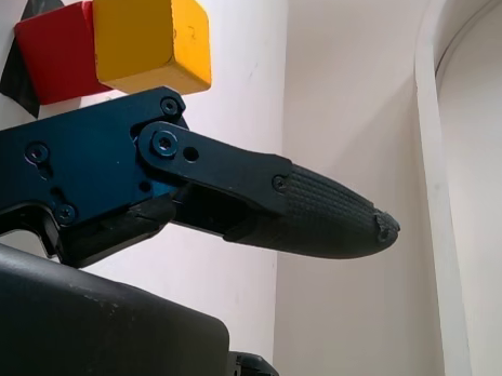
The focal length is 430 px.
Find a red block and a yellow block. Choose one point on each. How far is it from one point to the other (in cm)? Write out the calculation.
Red block: pixel (56, 39), depth: about 22.0 cm
Yellow block: pixel (149, 25), depth: about 19.9 cm
Offset in the image plane: about 5.1 cm
Depth offset = 22.0 - 19.9 = 2.1 cm
Distance = sqrt(offset in the image plane^2 + depth offset^2) = sqrt(5.1^2 + 2.1^2) = 5.5 cm
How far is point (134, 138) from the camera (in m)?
0.094
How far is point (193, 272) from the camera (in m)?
0.393
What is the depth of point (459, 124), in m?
0.627
